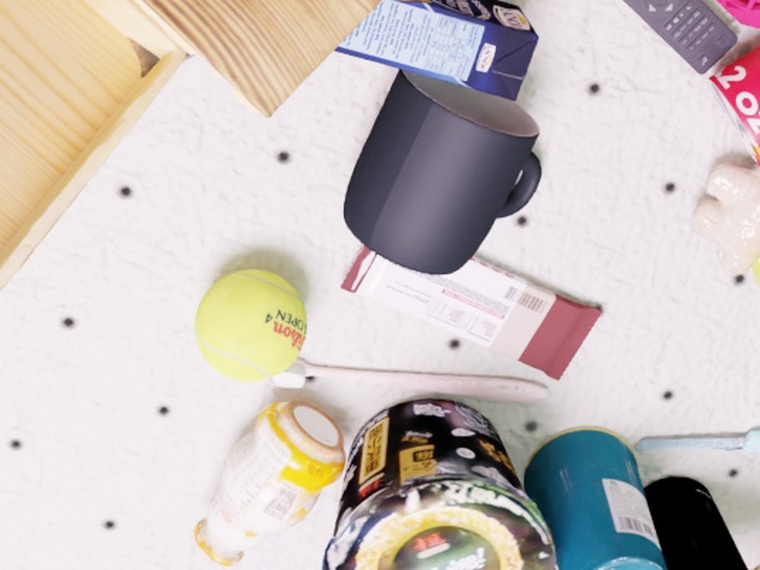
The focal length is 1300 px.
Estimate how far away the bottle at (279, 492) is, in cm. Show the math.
Edges: (327, 413), (205, 552)
Real span ~ 11.5 cm
Span in the image = sqrt((327 - 205)**2 + (552 - 413)**2) = 185 px
Distance from the camera = focal length * real span / span in the image = 1300 * 11.5 / 185 = 80.8 cm
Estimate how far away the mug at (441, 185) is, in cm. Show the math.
Edges: (483, 92), (403, 267)
Real span ~ 10.9 cm
Span in the image = sqrt((483 - 403)**2 + (267 - 92)**2) = 192 px
Distance from the camera = focal length * real span / span in the image = 1300 * 10.9 / 192 = 73.8 cm
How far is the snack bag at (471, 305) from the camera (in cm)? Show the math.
Edges: (360, 251), (582, 345)
Real span ~ 14.9 cm
Span in the image = sqrt((582 - 360)**2 + (345 - 251)**2) = 241 px
Distance from the camera = focal length * real span / span in the image = 1300 * 14.9 / 241 = 80.4 cm
